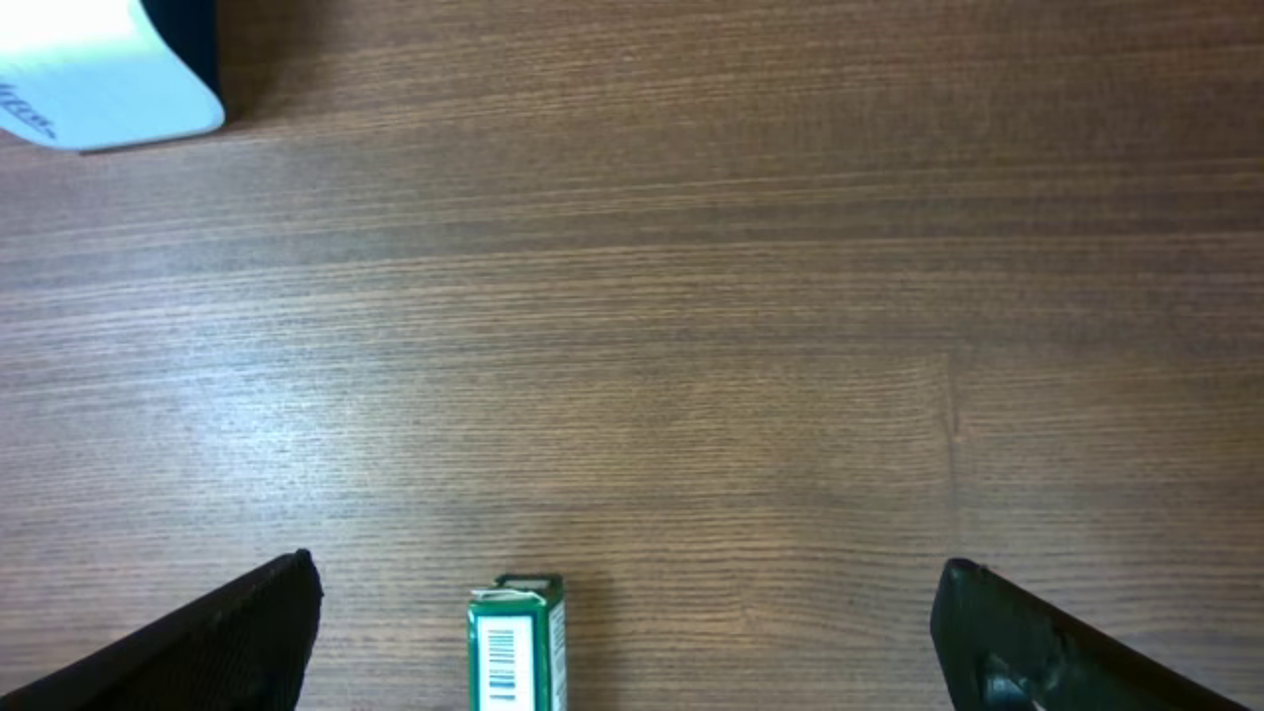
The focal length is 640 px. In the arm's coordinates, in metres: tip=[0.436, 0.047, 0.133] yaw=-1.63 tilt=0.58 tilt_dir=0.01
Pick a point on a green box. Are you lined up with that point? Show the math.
Green box: pixel (520, 605)
Where the gripper would land: (644, 506)
Offset right in the picture ≈ -0.038 m
Offset up in the picture ≈ -0.028 m
Picture right, in the arm's axes = (cos(yaw), sin(yaw)) = (cos(-1.63), sin(-1.63)) = (-0.059, -0.998)
Picture up, in the arm's axes = (-sin(yaw), cos(yaw)) = (0.998, -0.059)
Move = offset right × picture right + offset up × picture up = -0.038 × (-0.059, -0.998) + (-0.028) × (0.998, -0.059) = (-0.026, 0.040) m
New position = tip + move = (0.436, 0.047) + (-0.026, 0.040) = (0.410, 0.087) m
Length of the move = √((-0.026)² + 0.040²) = 0.048 m
Lined up (within 0.02 m)? 0.048 ≥ 0.02, so no
